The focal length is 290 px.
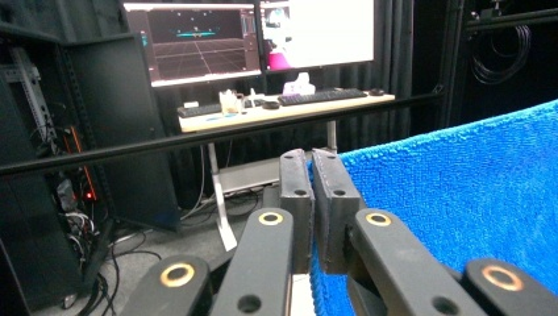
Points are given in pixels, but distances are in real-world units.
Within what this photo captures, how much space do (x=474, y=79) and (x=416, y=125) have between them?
0.304 meters

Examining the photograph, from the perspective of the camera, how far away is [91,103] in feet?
4.895

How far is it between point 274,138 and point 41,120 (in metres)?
1.344

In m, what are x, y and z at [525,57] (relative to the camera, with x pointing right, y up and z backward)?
(0.975, 0.395, -1.113)

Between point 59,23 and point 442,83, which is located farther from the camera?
point 59,23

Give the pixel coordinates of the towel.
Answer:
(454, 198)

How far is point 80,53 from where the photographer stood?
1.406 meters

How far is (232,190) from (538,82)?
147.3 centimetres

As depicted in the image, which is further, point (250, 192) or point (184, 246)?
point (250, 192)

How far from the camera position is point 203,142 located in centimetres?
95.1

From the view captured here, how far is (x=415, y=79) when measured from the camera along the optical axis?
1269 millimetres

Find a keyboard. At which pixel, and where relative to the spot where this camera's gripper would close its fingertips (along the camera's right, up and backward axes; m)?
[316,98], offset (0.175, 0.292, -1.255)

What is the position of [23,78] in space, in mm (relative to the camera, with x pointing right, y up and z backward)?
(-1247, 388, -1384)

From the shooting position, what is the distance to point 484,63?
4.007 feet

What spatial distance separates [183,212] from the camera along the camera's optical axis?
1.909m

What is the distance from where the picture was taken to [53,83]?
58.15 inches

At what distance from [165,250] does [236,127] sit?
3.193ft

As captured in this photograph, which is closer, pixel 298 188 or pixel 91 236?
pixel 298 188

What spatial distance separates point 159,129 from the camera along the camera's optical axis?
1.295 meters
